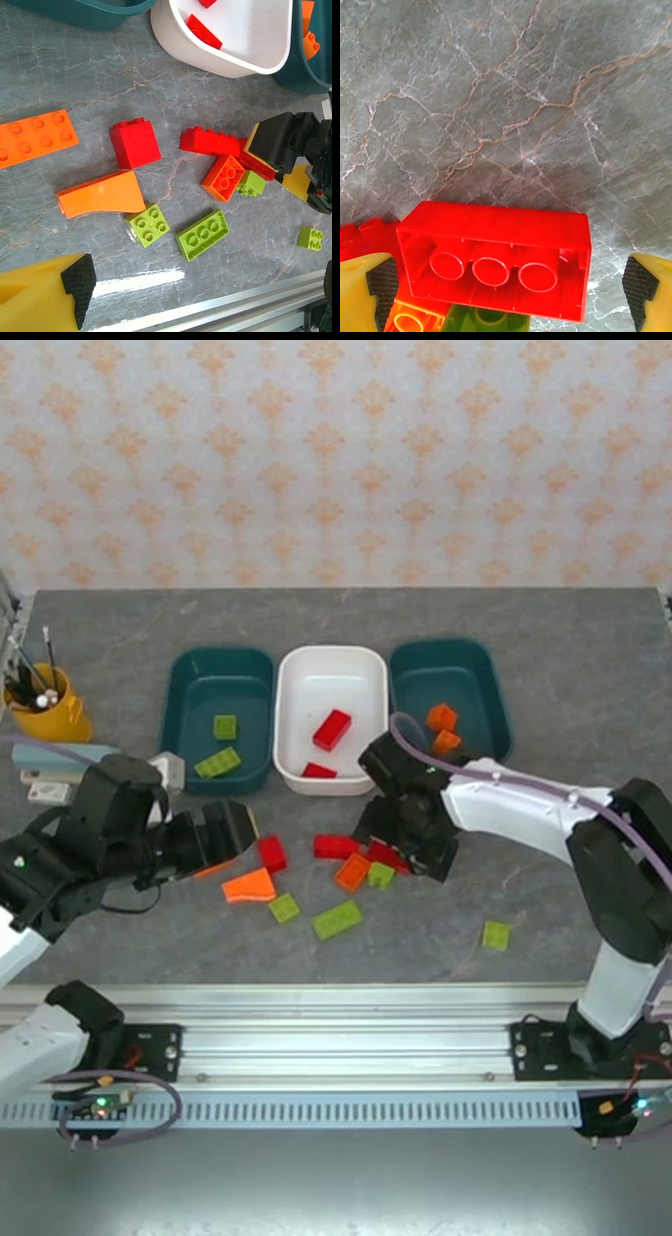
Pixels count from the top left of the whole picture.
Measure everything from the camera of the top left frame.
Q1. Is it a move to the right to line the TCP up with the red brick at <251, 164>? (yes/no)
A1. yes

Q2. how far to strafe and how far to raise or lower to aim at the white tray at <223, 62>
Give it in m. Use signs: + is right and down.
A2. 0.013, -0.047

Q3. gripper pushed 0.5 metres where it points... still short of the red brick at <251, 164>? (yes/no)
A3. no

